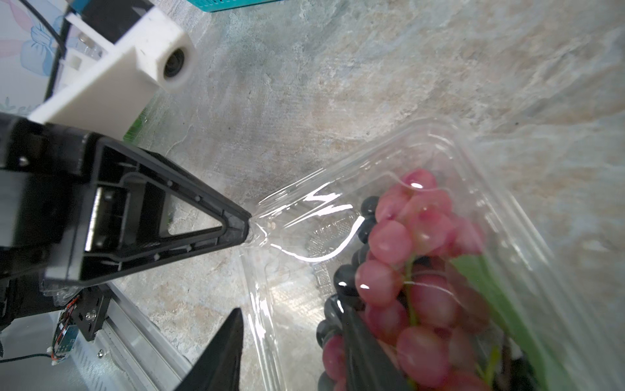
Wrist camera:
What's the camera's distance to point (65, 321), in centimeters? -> Point (65, 321) sits about 34.1cm away.
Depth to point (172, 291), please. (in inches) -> The camera is 10.9in from point (172, 291).
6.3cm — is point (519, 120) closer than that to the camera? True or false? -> false
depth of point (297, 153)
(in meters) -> Estimated at 0.226m.
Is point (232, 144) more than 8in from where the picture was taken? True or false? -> true
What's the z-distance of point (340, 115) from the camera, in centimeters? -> The camera is 21.1cm from point (340, 115).
